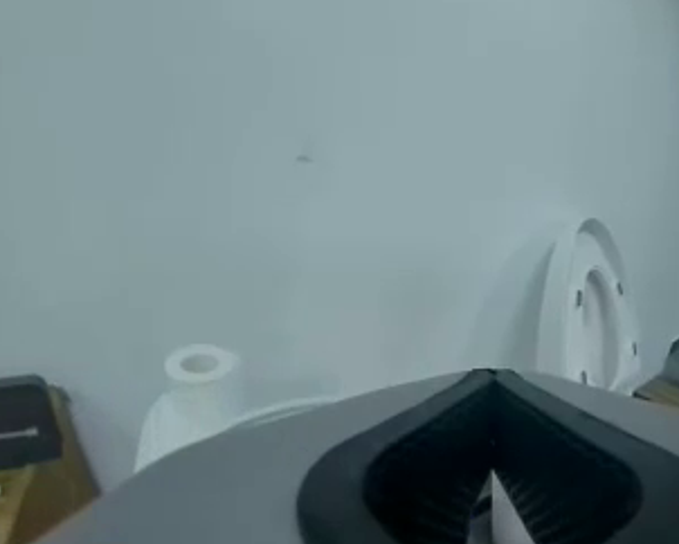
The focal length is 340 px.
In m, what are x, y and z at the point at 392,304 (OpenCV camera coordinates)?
(0.098, 0.064, 0.665)

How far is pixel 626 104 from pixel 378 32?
807 millimetres

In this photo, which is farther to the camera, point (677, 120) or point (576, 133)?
point (677, 120)

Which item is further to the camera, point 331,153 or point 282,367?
point 282,367

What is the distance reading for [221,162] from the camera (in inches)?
20.22

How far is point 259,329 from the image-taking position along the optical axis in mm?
608

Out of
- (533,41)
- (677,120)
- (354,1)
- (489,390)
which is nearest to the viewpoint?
(489,390)

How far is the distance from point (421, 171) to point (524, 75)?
33.5 centimetres

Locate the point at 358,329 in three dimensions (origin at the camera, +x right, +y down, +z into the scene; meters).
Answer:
(0.033, 0.107, 0.662)

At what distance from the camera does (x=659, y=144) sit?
76.8 centimetres

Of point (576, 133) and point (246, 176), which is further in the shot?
point (576, 133)

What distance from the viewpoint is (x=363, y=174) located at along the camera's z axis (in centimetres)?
57.0

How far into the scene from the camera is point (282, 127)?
51.6 cm

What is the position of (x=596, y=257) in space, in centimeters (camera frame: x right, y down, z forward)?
(62.4, -1.2, 68.0)

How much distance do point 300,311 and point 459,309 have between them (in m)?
0.333

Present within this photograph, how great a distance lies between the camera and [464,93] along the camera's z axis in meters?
0.559

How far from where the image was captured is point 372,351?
2.245 feet

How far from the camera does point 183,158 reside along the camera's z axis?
1.639 ft

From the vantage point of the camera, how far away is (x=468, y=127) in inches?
22.99

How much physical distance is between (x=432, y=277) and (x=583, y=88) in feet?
2.063

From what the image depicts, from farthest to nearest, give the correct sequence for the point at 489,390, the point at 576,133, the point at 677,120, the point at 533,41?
the point at 677,120 > the point at 576,133 > the point at 533,41 > the point at 489,390

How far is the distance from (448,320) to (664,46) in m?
1.248

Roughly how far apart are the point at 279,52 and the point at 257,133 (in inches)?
4.99
